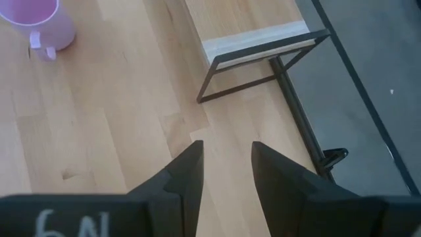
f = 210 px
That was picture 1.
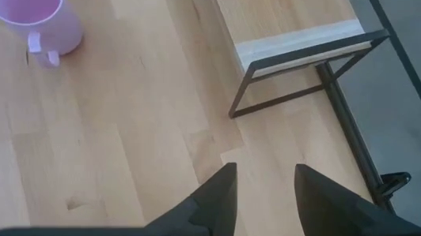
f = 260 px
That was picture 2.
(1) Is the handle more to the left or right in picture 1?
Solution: left
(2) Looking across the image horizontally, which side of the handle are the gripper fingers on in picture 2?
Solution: right
